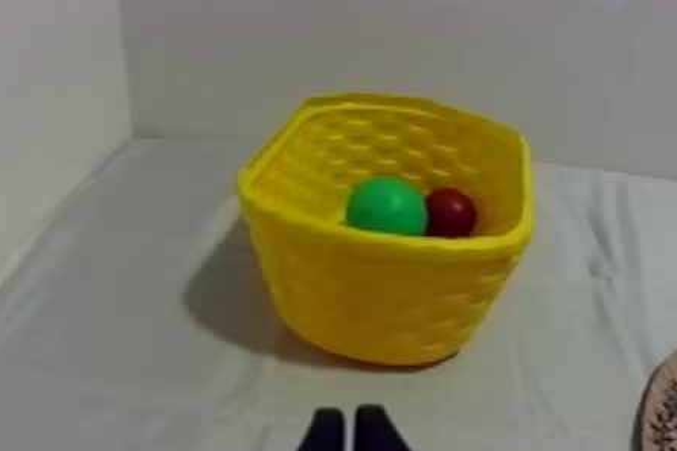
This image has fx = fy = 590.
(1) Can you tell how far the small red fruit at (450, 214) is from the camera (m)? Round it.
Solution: 0.48
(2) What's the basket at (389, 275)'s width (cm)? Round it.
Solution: 17
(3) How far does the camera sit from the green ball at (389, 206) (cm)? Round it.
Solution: 46
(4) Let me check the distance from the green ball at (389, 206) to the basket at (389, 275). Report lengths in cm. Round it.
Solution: 14
